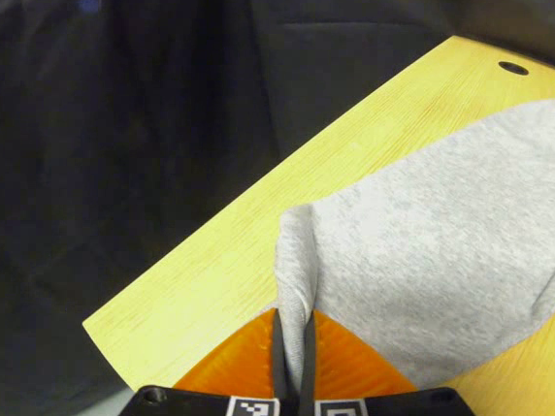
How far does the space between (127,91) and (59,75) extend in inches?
4.54

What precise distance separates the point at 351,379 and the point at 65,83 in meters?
0.441

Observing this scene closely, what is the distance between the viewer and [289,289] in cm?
14.4

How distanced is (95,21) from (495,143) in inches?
19.08

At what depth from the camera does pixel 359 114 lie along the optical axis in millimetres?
276

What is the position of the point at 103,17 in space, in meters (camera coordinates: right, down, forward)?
(-0.240, -0.277, 0.289)

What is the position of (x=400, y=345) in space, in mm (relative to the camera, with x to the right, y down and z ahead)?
(58, 78, 130)

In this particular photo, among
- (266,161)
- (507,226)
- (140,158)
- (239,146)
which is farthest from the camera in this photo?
(266,161)

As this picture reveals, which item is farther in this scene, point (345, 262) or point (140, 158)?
point (140, 158)

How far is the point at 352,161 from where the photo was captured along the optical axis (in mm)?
229

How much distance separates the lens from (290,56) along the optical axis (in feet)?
1.921

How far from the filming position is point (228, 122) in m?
0.606

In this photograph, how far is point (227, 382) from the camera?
0.085m

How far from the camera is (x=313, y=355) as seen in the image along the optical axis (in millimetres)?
102

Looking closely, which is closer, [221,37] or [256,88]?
[221,37]

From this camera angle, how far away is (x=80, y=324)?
509mm

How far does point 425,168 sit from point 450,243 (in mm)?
72

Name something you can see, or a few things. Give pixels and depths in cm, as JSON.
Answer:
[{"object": "yellow wooden table", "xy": [223, 270], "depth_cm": 17.8}]
